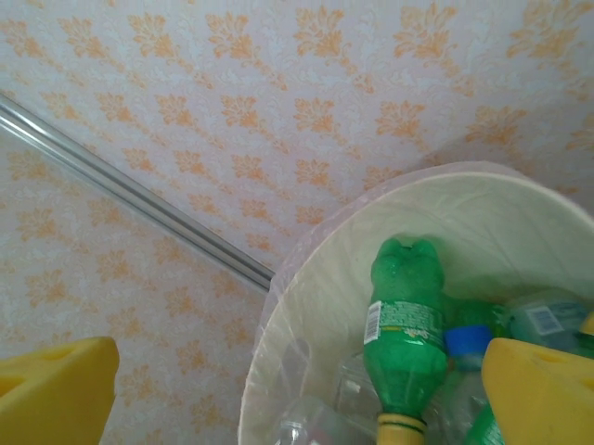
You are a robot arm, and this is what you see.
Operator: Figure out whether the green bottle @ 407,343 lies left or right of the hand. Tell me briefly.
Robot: The green bottle @ 407,343 is positioned to the gripper's right.
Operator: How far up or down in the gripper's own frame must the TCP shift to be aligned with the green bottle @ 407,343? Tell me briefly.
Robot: The gripper should go 11.1cm down.
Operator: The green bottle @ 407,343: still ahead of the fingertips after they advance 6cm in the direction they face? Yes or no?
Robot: Yes
